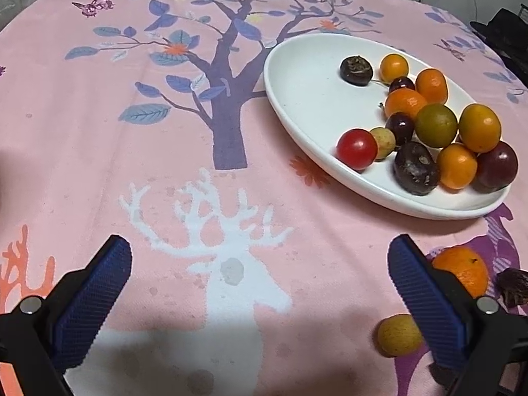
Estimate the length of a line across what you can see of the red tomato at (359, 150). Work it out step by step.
Real span ~ 2.9 cm
Edge pixels: (342, 134), (371, 162)
Span in pixels = sqrt((371 - 342)**2 + (162 - 134)**2) = 40 px
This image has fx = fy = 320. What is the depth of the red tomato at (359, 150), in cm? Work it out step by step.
Depth = focal length * real span / span in pixels = 320 * 2.9 / 40 = 23.2 cm
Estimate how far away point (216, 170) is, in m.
0.221
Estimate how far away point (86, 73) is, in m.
0.278
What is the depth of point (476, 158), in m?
0.220
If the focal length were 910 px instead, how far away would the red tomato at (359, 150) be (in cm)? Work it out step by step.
Depth = focal length * real span / span in pixels = 910 * 2.9 / 40 = 66.0 cm
